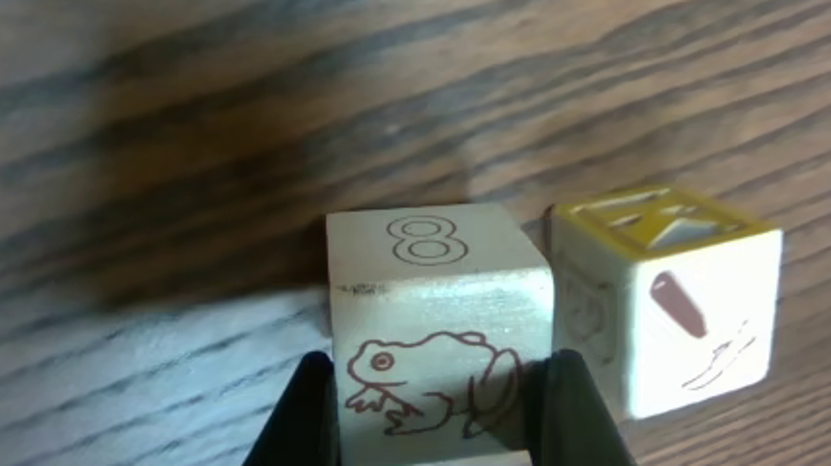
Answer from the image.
Input: Planning a pinch grasp on the block at 437,268: how wide is it?
1: 5.3 centimetres 2: 1.7 centimetres 3: 9.3 centimetres 4: 3.0 centimetres
Output: 4
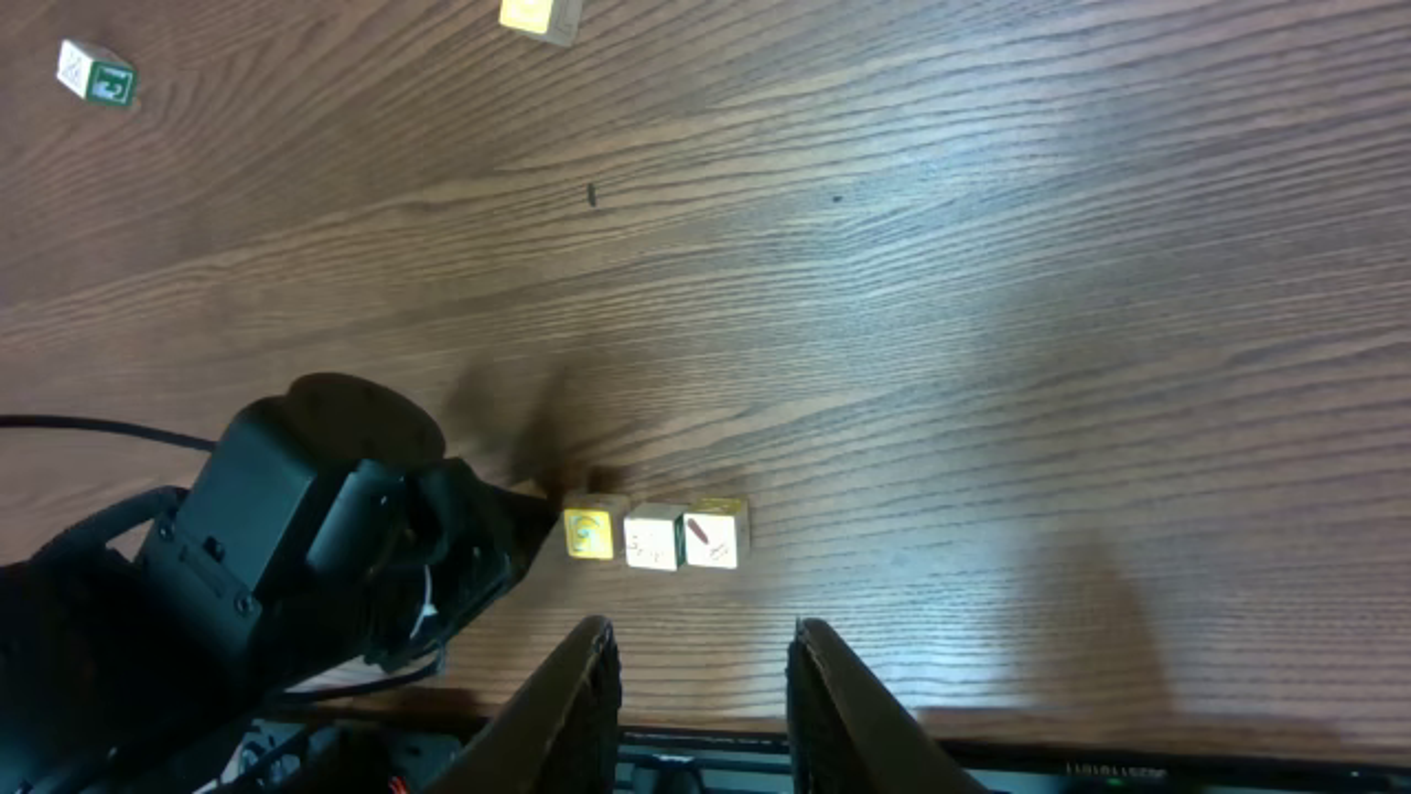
Input: Planning a pinch grasp on the small wooden block at 596,510: how wide is it?
1: 3.4 centimetres 2: 5.4 centimetres 3: 2.2 centimetres 4: 1.4 centimetres
Output: 1
